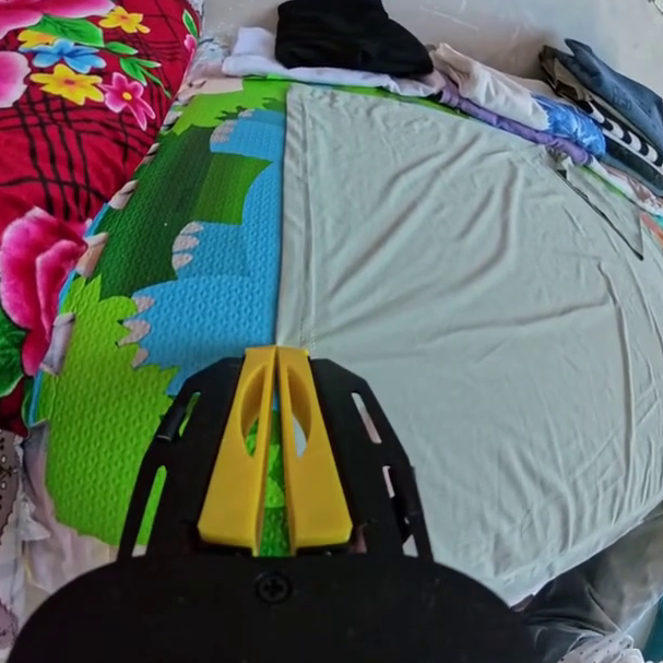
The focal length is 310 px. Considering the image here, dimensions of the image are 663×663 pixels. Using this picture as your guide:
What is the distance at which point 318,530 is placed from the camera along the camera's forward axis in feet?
0.195

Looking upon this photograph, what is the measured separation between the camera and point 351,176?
1.117 feet

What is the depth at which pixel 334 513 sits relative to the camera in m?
0.063

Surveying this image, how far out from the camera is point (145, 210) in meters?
0.255

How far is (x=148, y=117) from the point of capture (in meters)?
0.272

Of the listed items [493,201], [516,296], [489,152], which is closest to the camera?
[516,296]

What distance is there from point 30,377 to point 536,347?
440mm

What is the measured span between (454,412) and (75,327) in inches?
12.35

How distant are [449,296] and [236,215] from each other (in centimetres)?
21.7

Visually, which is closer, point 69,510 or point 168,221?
point 69,510

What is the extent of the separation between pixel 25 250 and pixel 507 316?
0.408 m

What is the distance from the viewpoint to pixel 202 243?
252 millimetres

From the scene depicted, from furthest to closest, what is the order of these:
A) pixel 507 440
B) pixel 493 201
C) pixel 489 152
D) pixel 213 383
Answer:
pixel 489 152 > pixel 493 201 > pixel 507 440 > pixel 213 383

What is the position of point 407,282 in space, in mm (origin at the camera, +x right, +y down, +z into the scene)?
(71, -45, 283)

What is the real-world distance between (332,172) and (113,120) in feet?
0.822

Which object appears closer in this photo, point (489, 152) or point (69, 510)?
point (69, 510)

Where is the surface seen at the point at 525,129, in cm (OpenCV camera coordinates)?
(45.2, -44.7, 53.8)

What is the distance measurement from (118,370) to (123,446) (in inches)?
2.19

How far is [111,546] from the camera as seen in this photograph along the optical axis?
0.148m

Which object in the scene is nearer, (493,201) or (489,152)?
(493,201)

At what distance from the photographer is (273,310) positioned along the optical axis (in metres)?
0.240

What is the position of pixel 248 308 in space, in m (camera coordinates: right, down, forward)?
(-0.065, -0.018, 0.235)

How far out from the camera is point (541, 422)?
24.8 cm
